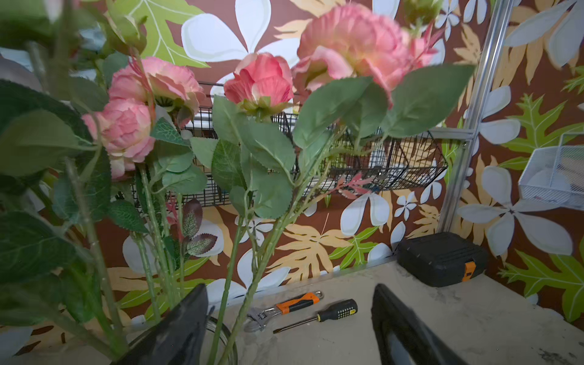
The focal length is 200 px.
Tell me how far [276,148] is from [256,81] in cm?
10.5

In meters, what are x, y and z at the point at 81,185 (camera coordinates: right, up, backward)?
(-0.121, -0.002, -0.118)

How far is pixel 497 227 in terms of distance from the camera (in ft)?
2.096

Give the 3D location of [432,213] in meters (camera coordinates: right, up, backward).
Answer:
(0.517, -0.114, -0.744)

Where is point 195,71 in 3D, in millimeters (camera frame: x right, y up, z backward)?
(-166, 178, -354)

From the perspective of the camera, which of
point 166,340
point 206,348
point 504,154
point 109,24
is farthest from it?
point 504,154

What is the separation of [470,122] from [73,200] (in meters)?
0.924

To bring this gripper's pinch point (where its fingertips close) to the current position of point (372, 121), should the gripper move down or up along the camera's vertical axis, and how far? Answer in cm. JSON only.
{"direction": "up", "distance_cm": 8.6}

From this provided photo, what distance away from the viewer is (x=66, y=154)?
0.362 ft

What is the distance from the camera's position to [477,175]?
680 mm

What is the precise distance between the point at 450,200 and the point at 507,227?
0.159 meters

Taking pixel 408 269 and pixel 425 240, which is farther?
pixel 425 240

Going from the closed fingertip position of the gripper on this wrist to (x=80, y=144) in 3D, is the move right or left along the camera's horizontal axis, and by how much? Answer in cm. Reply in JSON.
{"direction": "left", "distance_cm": 11.9}

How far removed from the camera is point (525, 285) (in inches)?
23.13

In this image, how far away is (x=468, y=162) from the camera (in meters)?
0.699

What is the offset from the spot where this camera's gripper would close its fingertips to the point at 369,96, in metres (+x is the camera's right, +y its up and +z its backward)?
(0.047, 0.098, -0.028)

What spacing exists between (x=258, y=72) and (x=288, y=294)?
1.560 ft

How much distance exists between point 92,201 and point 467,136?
890mm

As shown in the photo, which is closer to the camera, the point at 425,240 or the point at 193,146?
the point at 193,146

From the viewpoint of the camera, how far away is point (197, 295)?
0.277ft

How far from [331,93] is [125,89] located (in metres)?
0.162

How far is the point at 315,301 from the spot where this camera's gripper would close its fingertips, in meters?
0.443

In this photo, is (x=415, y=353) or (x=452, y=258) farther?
(x=452, y=258)

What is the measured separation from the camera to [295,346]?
0.389m

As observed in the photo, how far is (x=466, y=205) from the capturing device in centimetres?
71.6

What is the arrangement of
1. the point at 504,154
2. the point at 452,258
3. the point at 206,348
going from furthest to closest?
the point at 504,154, the point at 452,258, the point at 206,348

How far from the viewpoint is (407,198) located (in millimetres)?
670
